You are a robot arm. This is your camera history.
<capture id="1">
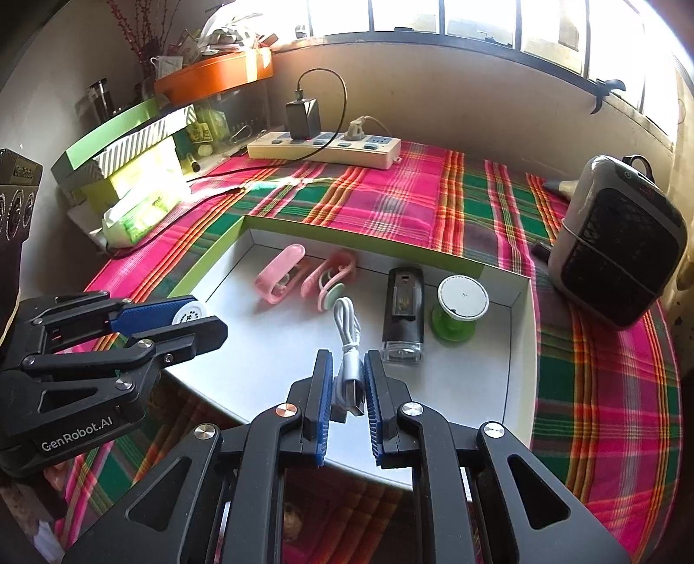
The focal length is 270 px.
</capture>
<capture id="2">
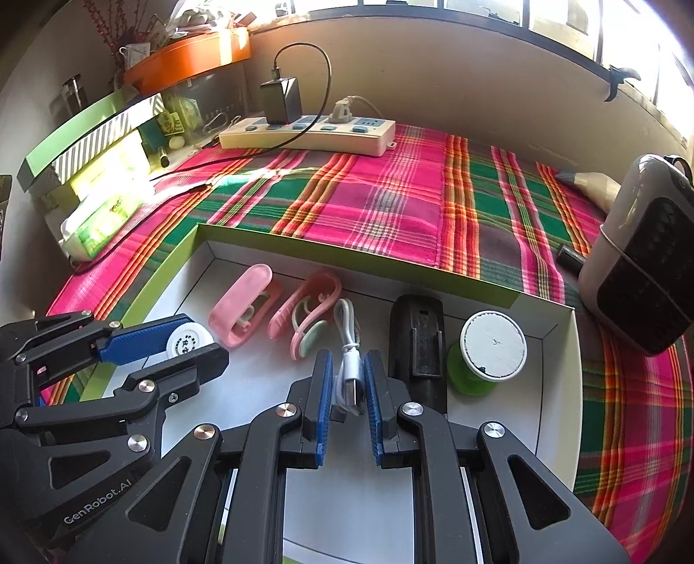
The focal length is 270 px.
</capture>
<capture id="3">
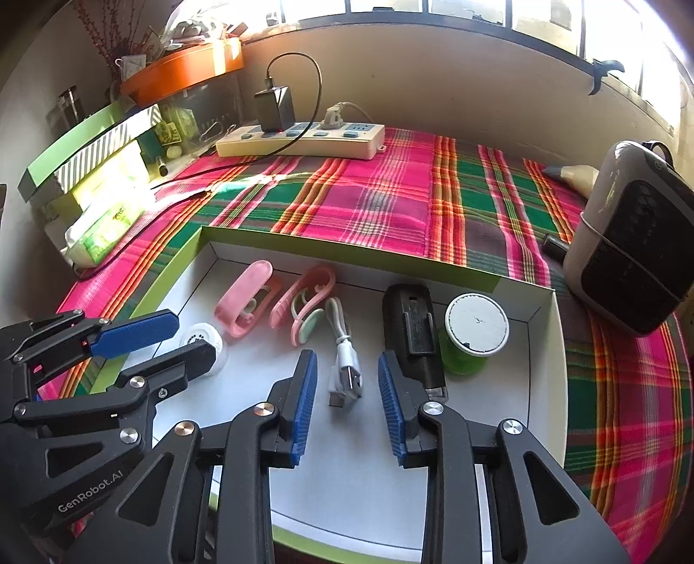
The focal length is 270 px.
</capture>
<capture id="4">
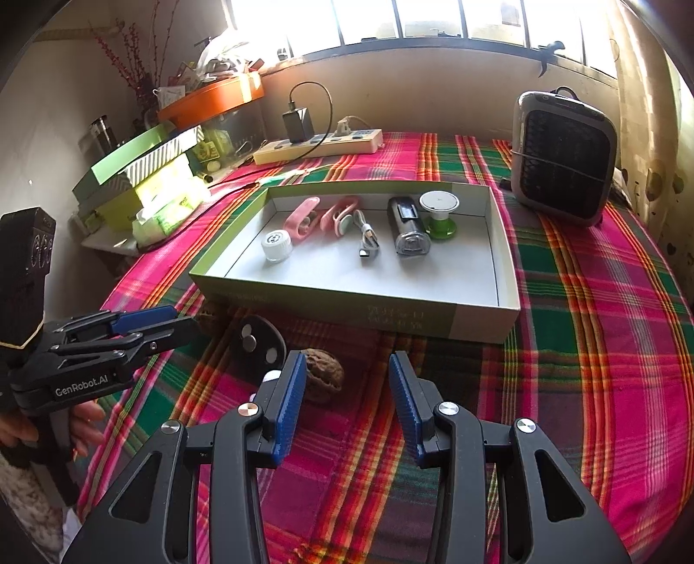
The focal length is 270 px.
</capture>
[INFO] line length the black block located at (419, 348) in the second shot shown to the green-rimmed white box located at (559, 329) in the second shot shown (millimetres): 87
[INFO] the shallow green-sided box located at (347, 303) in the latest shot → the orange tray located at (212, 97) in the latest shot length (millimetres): 567
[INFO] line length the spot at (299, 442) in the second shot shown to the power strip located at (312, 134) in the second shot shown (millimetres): 317
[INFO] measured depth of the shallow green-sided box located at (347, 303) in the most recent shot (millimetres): 158
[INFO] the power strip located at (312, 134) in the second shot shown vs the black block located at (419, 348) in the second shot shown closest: black block
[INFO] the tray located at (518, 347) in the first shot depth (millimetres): 146
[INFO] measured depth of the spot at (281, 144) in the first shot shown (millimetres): 375
